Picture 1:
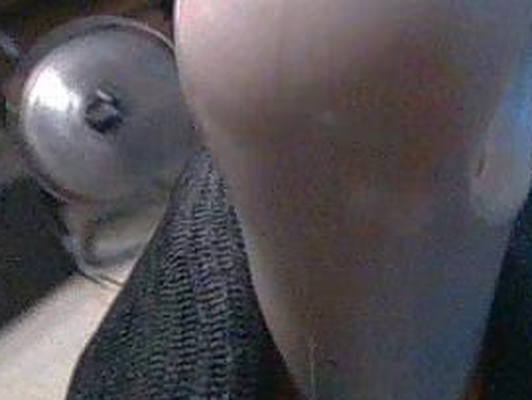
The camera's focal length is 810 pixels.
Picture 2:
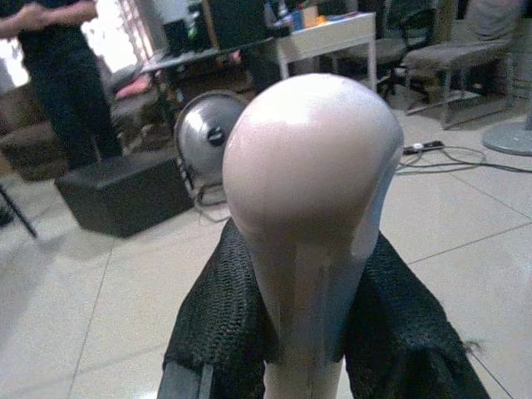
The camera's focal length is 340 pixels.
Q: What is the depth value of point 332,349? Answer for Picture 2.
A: 71 mm
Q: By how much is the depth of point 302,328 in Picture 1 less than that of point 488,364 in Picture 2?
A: 718 mm
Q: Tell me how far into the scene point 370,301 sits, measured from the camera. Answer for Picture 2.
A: 66 mm
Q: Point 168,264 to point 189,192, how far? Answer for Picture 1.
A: 9 mm
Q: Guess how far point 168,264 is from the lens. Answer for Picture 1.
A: 67 mm
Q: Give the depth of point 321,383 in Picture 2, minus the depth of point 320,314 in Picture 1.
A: 23 mm
